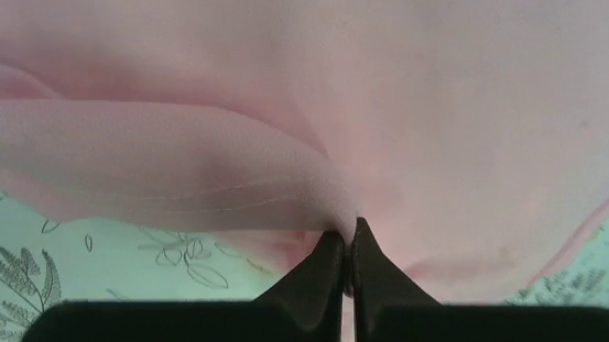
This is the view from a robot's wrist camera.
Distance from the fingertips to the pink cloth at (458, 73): 6.8 cm.
